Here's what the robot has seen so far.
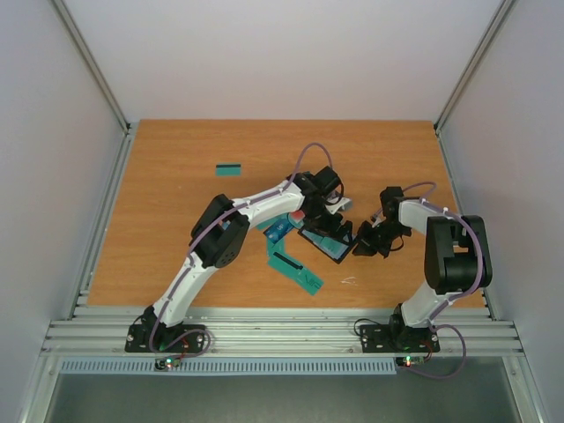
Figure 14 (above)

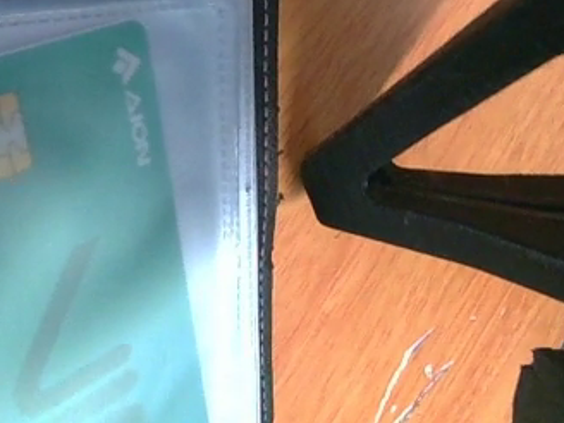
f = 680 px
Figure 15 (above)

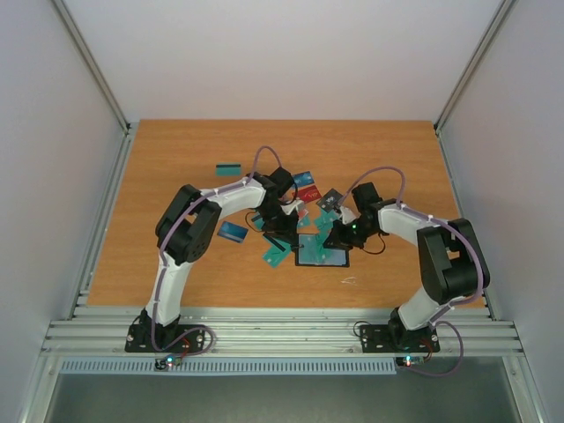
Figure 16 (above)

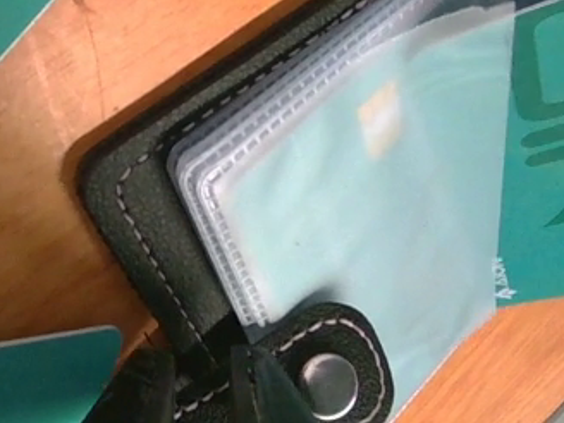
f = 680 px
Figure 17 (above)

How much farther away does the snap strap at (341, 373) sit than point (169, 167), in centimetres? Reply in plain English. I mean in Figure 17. 2.5 centimeters.
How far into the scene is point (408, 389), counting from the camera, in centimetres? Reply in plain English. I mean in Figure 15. Somewhere near 20.4 centimeters.
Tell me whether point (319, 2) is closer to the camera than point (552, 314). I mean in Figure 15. Yep.
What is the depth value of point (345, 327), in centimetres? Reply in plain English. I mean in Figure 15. 17.4 centimeters.
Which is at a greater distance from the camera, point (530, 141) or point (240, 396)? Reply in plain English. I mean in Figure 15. Point (530, 141), by depth.
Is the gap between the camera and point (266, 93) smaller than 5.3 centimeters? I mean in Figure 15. Nope.
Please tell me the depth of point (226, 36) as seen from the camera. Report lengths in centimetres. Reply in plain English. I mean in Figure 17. Around 8.4 centimeters.
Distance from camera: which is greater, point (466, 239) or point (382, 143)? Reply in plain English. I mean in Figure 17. Point (466, 239) is further away.
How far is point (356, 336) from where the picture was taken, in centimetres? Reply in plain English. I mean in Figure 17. The depth is 10.9 centimeters.
